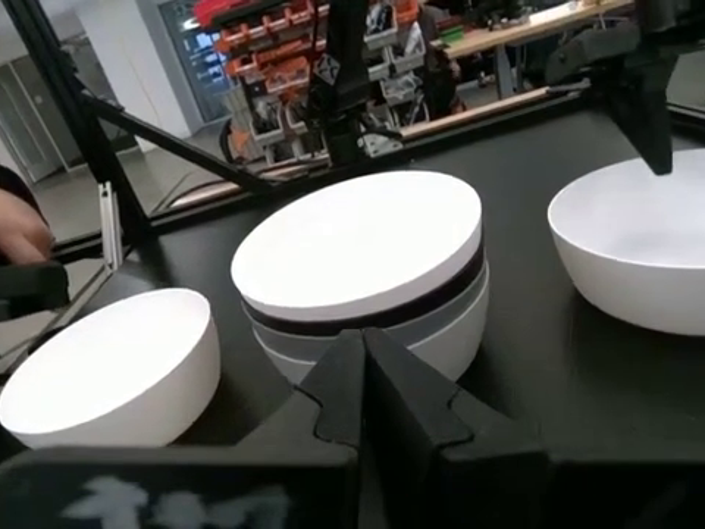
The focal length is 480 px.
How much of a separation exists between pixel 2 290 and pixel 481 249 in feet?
0.99

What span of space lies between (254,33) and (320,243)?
2.10 meters

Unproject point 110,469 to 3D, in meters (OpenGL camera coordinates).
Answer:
(-0.018, -0.015, -0.034)

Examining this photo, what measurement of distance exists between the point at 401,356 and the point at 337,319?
0.482 feet

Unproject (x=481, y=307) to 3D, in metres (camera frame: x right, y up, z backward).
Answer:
(0.074, -0.025, -0.285)

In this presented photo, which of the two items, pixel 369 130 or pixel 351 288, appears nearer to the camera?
pixel 351 288

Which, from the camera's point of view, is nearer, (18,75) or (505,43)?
(505,43)

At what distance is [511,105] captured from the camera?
30.05 inches

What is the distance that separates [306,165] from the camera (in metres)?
0.78

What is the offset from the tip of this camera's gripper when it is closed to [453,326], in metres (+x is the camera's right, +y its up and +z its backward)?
(0.053, -0.015, -0.156)

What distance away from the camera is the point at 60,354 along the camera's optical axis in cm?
35.0

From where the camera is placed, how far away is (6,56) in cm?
421.5

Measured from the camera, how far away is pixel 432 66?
238.0 centimetres

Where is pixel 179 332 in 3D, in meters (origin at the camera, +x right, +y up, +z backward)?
(-0.137, -0.054, -0.367)

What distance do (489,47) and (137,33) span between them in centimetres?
374.4

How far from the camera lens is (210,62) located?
4771 mm

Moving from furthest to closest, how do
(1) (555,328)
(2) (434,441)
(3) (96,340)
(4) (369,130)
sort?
1. (4) (369,130)
2. (3) (96,340)
3. (1) (555,328)
4. (2) (434,441)

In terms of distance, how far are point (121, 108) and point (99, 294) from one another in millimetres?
275

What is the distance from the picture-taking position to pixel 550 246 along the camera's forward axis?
40.9 cm

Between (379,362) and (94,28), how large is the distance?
5538mm

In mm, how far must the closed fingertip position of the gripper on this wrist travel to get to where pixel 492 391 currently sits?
204

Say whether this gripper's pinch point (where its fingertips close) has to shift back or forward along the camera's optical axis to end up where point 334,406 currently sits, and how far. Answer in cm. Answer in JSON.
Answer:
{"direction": "back", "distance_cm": 4.1}

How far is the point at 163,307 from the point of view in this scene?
38.3cm

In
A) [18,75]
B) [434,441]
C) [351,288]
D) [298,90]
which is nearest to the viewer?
[434,441]

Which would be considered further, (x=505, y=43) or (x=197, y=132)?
(x=197, y=132)

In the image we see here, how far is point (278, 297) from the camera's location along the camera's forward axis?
0.807ft

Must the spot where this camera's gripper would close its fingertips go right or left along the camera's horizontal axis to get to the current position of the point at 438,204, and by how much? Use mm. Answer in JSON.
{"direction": "right", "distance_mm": 49}
